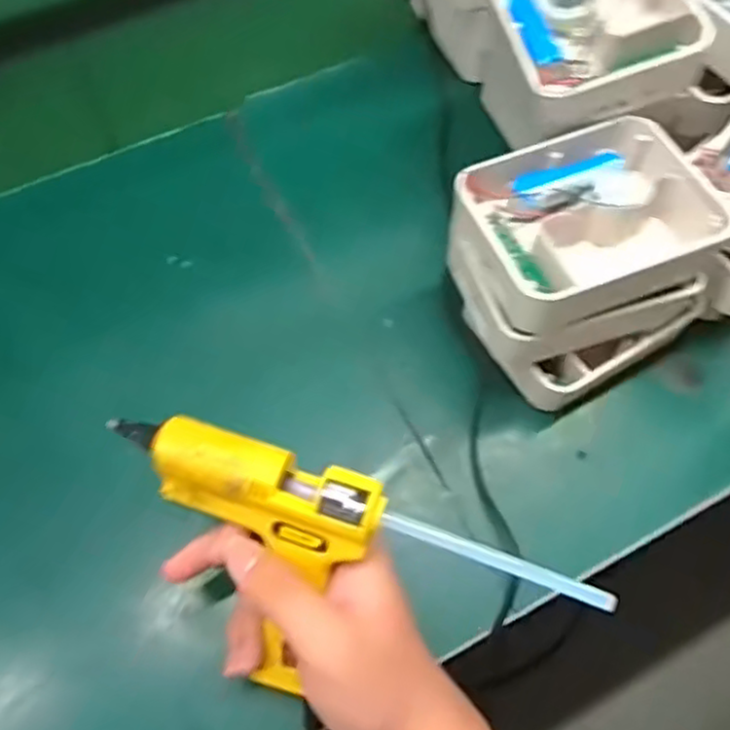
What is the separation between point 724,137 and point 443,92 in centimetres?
23.7

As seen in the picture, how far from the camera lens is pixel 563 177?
1.347 ft

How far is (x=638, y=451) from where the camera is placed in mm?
461

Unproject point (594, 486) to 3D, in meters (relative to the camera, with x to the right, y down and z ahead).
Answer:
(0.143, 0.072, 0.454)

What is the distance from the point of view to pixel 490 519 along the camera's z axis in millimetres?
444

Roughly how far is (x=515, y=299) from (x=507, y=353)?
5.1 centimetres

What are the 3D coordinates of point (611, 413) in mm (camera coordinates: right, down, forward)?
(161, 27, 471)

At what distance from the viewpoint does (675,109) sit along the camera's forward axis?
1.573 feet

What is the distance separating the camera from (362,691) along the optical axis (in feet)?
1.078

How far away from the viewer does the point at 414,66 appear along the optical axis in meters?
0.580

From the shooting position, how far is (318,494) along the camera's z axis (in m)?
0.326

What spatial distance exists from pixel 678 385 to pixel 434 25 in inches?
13.97

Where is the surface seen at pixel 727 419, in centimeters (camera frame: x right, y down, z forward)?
(23.4, 3.0, 46.8)

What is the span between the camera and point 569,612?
0.644 m

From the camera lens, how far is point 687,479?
453 millimetres
